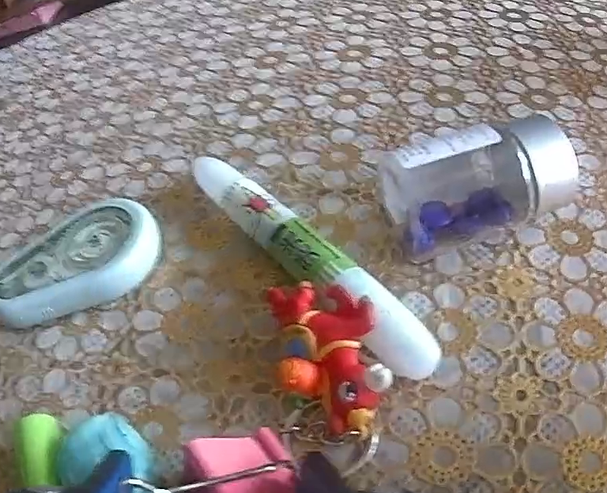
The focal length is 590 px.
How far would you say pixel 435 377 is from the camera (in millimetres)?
187

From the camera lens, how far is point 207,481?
14.9 centimetres

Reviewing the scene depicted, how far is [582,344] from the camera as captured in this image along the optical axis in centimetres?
18.6

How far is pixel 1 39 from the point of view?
1656 millimetres

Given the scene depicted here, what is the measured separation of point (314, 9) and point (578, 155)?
0.663ft

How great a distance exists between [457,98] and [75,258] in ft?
0.641

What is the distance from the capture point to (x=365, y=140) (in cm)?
27.1

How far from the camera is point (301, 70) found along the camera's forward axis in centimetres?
31.9

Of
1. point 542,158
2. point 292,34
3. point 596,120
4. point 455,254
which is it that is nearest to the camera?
point 542,158

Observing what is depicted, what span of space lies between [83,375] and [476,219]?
0.158 m

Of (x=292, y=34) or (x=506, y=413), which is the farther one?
(x=292, y=34)

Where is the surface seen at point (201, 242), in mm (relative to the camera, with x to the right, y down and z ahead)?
(-42, -2, 245)

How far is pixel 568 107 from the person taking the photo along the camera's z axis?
26.7 centimetres

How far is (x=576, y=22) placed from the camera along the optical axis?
319 millimetres

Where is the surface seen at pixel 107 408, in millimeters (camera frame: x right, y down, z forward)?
(-70, 58, 199)

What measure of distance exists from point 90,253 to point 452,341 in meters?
0.148

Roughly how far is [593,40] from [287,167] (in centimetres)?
20.4

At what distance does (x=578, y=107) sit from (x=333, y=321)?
18.0 centimetres

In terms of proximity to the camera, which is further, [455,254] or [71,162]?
[71,162]

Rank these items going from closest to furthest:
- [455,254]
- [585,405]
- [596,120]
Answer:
[585,405] < [455,254] < [596,120]

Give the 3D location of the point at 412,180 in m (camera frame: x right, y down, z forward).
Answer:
(0.037, -0.023, 0.198)

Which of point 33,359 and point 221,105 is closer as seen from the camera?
point 33,359

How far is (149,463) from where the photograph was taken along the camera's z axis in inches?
6.71
